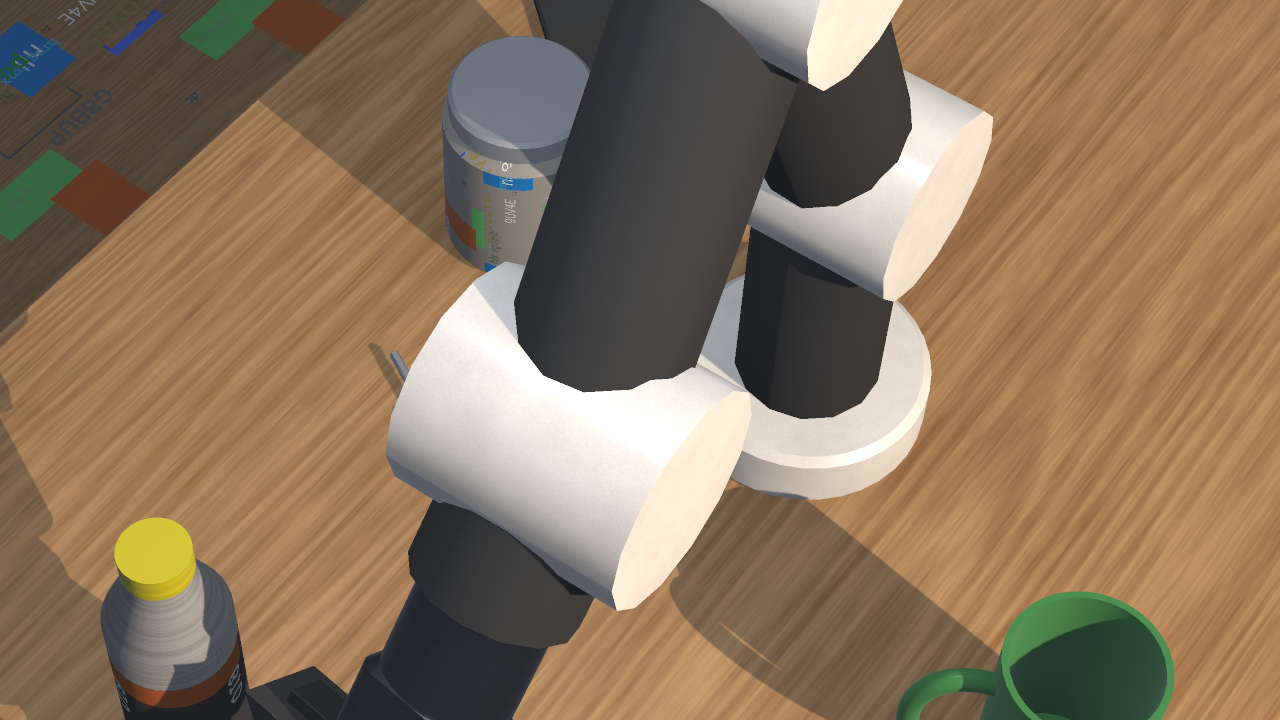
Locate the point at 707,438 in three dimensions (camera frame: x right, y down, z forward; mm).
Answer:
(23, 27, 917)

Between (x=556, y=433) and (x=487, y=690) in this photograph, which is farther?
(x=487, y=690)

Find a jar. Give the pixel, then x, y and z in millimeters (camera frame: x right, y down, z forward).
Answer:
[506,143], at (-62, -100, 1219)

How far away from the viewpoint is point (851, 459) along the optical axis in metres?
1.212

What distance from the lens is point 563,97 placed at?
123.5cm

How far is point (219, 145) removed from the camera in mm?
1345

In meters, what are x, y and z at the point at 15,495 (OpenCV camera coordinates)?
(-0.289, 0.063, 1.221)

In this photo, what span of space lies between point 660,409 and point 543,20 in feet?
1.751

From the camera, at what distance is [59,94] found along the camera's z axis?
7.611 ft

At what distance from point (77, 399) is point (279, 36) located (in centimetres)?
115.9

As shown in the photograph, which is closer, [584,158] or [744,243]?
[584,158]

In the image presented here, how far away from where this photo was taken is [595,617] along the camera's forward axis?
1196 millimetres

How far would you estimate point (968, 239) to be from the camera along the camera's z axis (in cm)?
132.9

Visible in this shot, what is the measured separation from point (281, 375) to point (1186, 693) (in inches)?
17.67

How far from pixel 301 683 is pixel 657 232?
10.54 inches

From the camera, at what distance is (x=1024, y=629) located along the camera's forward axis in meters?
1.092

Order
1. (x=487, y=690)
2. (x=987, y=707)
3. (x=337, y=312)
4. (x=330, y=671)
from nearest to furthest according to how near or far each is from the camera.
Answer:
(x=487, y=690) → (x=987, y=707) → (x=330, y=671) → (x=337, y=312)

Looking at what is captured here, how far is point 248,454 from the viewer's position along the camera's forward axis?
123.9 centimetres
